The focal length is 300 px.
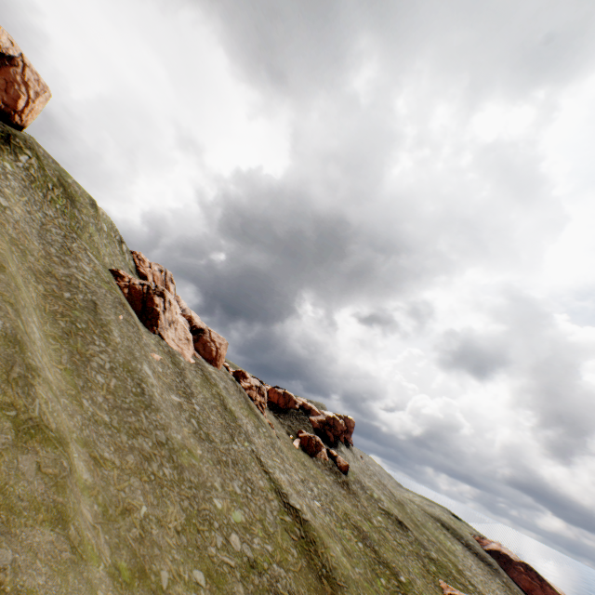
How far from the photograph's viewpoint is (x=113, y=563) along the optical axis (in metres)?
14.6

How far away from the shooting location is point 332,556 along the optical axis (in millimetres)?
32344

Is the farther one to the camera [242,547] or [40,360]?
[242,547]

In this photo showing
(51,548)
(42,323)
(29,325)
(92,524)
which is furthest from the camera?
(42,323)

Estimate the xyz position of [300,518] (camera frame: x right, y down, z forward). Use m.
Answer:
(0.38, 25.47, 34.31)

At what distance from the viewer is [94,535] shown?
14281mm

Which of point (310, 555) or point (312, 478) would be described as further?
point (312, 478)

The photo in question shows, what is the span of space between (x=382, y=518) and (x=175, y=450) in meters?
51.2

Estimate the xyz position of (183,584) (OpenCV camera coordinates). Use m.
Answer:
(-6.85, 17.26, 17.91)

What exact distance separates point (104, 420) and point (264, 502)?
20.1 metres

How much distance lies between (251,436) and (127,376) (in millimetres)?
21455

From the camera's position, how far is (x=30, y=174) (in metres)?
38.4

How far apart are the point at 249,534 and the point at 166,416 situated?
1296cm

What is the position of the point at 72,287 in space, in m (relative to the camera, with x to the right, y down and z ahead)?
(-23.41, -1.02, 31.02)

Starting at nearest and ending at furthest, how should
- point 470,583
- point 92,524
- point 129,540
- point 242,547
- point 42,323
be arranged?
1. point 92,524
2. point 129,540
3. point 42,323
4. point 242,547
5. point 470,583

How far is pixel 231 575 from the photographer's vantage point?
21641 mm

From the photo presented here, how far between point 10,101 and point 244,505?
59.6 m

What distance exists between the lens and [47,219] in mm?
37250

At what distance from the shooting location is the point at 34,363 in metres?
15.5

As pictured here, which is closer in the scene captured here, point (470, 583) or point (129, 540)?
point (129, 540)

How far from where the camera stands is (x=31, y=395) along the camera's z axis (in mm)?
14055

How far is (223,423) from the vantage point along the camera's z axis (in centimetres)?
3906

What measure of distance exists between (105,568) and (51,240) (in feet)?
114
